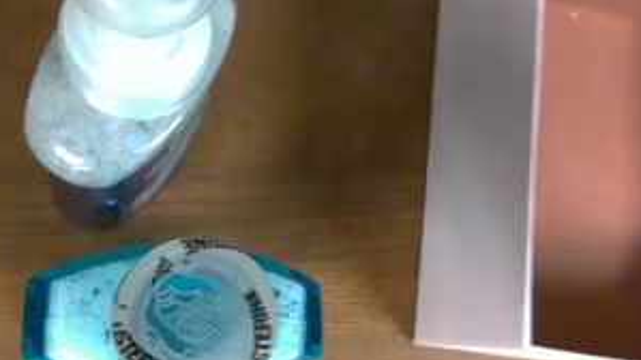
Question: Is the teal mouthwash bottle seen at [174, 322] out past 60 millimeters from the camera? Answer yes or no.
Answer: Yes

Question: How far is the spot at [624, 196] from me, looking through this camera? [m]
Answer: 0.365 meters

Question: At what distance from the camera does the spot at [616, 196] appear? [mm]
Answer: 363 millimeters

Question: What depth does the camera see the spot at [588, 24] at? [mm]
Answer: 383 millimeters

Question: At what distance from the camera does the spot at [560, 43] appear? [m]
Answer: 0.375 meters

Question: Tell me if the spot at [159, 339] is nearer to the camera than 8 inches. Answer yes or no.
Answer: Yes

